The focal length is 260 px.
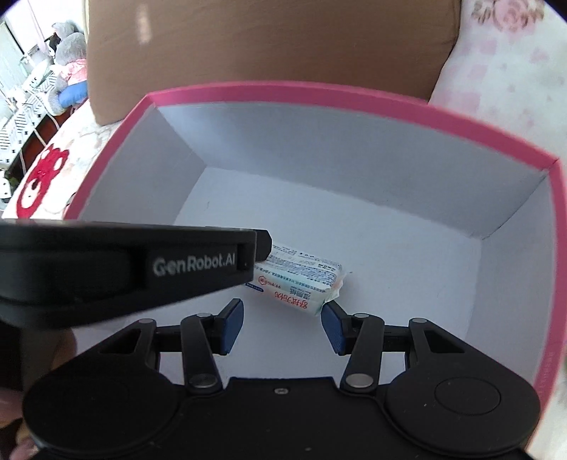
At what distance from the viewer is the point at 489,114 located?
5.33 inches

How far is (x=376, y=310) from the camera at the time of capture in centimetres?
17.5

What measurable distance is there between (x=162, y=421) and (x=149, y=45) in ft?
1.47

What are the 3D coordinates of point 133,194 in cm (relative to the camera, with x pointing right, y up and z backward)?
(-12.3, 4.3, -19.4)

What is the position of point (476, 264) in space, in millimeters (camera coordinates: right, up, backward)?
(155, -15, -167)

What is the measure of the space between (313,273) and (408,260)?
0.335ft

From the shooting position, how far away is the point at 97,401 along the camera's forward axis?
0.04 m

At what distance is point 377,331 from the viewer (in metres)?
0.08

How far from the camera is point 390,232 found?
0.19m

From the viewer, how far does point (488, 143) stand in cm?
10.9

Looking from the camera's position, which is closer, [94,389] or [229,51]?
[94,389]

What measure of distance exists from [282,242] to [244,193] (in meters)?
0.06

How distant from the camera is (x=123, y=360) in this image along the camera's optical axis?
0.190 ft

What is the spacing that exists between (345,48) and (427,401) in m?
0.27

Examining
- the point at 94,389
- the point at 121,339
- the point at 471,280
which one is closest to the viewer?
the point at 94,389

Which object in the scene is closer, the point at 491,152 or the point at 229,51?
the point at 491,152

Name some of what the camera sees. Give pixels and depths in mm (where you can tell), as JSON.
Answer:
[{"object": "box", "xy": [319, 92]}, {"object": "plush toy", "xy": [71, 53]}, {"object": "packet", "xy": [301, 279], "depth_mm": 116}]

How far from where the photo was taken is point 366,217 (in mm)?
202
